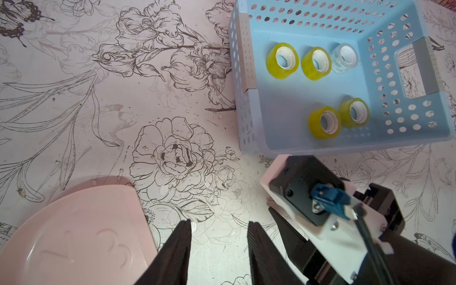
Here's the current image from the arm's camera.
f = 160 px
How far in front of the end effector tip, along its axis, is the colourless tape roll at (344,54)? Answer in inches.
10.4
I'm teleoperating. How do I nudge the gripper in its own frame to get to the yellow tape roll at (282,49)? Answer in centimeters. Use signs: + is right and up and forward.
9.9, 9.3, 22.3
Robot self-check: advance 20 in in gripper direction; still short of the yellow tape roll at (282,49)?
nope
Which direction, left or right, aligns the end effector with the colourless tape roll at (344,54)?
right
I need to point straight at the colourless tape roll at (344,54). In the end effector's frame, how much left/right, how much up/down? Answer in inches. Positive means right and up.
9.0, 3.4
